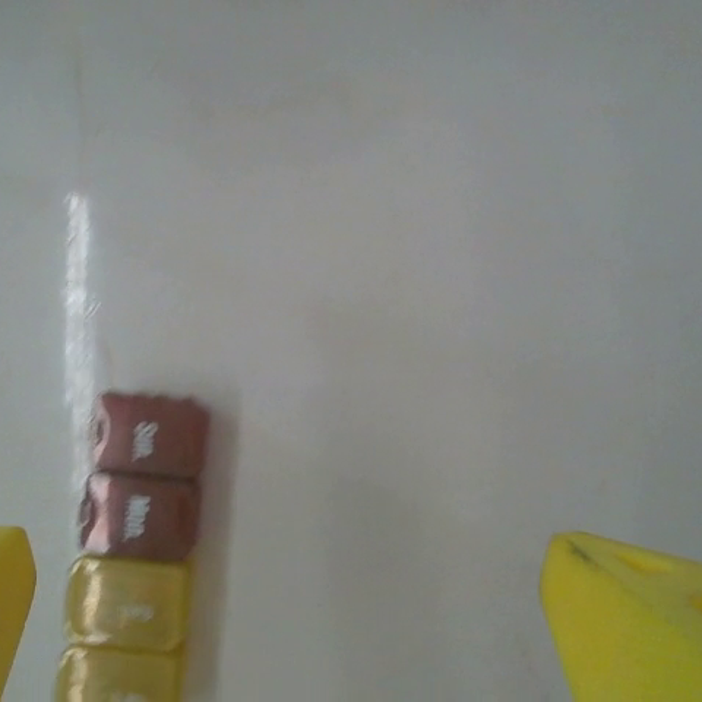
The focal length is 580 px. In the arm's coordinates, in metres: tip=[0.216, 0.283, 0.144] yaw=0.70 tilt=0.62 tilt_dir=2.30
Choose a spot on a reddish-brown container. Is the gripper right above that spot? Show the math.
Reddish-brown container: at (154, 435)
Where the gripper would land: (292, 489)
Gap right in the image ≈ -0.049 m
Gap up in the image ≈ 0.020 m
Image right, in the arm's axes = (cos(yaw), sin(yaw)) = (cos(0.70), sin(0.70)) = (0.765, 0.644)
Image up, in the arm's axes = (-sin(yaw), cos(yaw)) = (-0.644, 0.765)
Move = gap right * image right + gap up * image up = -0.049 * (0.765, 0.644) + 0.020 * (-0.644, 0.765) = (-0.050, -0.016) m
New position = tip + move = (0.216, 0.283) + (-0.050, -0.016) = (0.166, 0.267) m
Length of the move = sqrt((-0.050)^2 + (-0.016)^2) = 0.052 m
Lined up (within 0.02 m)? 0.052 >= 0.02, so no
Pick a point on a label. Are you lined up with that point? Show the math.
Label: at (138, 508)
Where the gripper would land: (292, 489)
Gap right in the image ≈ -0.054 m
Gap up in the image ≈ -0.005 m
Image right, in the arm's axes = (cos(yaw), sin(yaw)) = (cos(0.70), sin(0.70)) = (0.765, 0.644)
Image up, in the arm's axes = (-sin(yaw), cos(yaw)) = (-0.644, 0.765)
Move = gap right * image right + gap up * image up = -0.054 * (0.765, 0.644) + (-0.005) * (-0.644, 0.765) = (-0.038, -0.039) m
New position = tip + move = (0.216, 0.283) + (-0.038, -0.039) = (0.178, 0.244) m
Length of the move = sqrt((-0.038)^2 + (-0.039)^2) = 0.054 m
Lined up (within 0.02 m)? 0.054 >= 0.02, so no
